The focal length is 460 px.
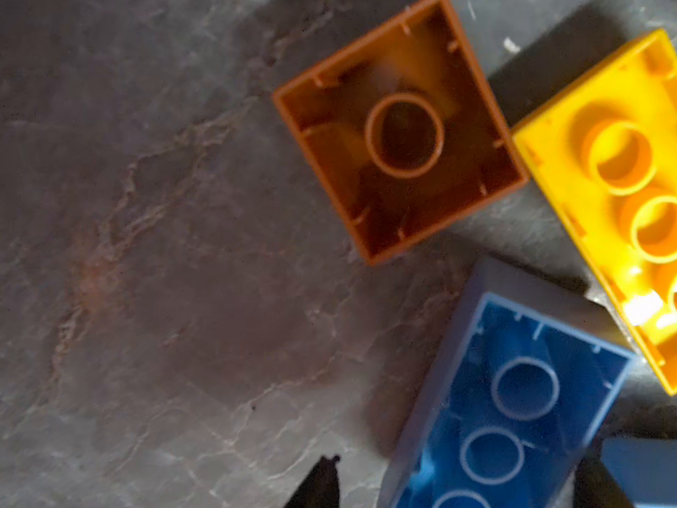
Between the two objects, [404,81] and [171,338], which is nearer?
[404,81]

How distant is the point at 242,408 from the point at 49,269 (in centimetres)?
5.4

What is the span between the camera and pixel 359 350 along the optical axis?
0.383ft

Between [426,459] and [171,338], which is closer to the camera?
[426,459]

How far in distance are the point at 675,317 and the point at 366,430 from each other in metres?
0.080

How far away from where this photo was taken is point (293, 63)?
98 millimetres

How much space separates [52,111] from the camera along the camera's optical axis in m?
0.115

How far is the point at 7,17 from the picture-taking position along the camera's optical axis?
111 millimetres

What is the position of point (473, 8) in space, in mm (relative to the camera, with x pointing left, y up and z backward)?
(-27, 46, -85)

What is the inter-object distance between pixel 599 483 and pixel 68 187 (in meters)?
0.126

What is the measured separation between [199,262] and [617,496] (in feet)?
0.324

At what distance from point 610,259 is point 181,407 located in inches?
4.40

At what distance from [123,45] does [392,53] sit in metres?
0.057

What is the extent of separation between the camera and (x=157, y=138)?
111mm

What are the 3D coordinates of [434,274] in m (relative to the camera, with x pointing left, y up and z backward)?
(-0.023, -0.004, -0.105)

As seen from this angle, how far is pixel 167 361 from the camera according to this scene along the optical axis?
13.0 centimetres

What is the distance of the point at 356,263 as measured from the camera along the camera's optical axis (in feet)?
0.358

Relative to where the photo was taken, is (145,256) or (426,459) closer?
(426,459)

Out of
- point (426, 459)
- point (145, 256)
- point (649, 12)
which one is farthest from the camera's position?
point (145, 256)

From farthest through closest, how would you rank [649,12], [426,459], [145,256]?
[145,256]
[426,459]
[649,12]

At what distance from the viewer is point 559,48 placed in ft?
0.271

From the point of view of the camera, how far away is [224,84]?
0.103 meters

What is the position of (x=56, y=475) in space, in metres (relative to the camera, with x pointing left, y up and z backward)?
(0.072, -0.055, -0.151)
